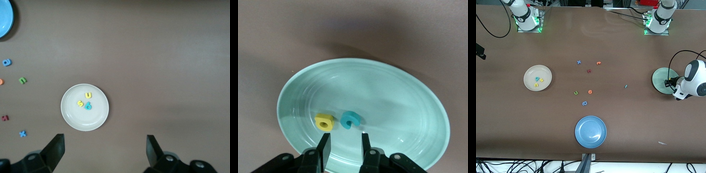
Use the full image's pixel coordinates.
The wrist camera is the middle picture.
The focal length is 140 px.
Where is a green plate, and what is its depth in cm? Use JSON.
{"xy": [389, 97], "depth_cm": 15.5}
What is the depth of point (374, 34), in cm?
12.7
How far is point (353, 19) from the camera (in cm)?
12.3
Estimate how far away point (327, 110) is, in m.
0.181
